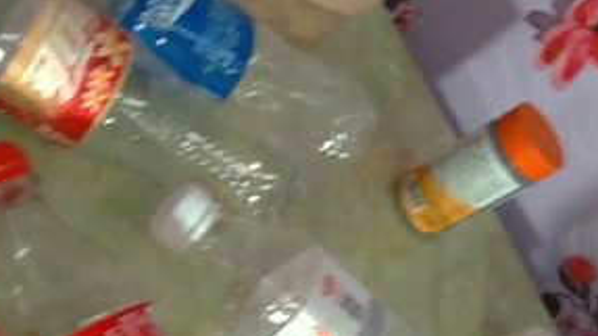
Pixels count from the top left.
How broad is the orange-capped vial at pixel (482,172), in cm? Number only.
4.8
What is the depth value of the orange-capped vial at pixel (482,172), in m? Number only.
0.544
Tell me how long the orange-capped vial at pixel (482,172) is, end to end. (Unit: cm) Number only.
11.6
